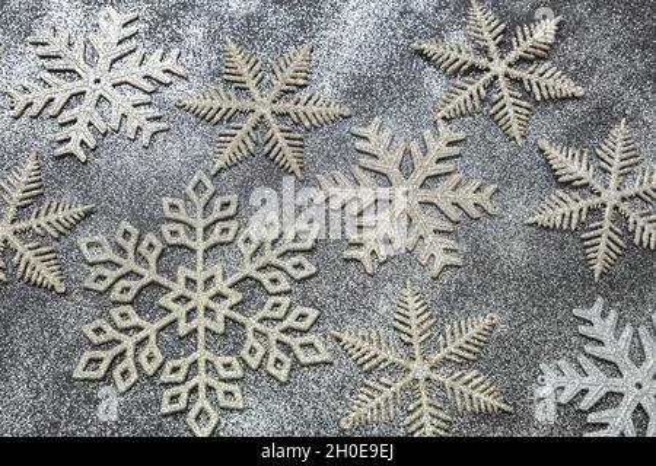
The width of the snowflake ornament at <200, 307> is 5.1 inches.
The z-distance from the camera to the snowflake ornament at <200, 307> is 30.8 inches.
